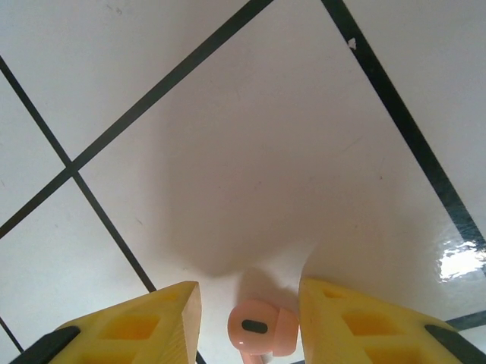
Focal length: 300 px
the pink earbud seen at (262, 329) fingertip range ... 0.012 meters
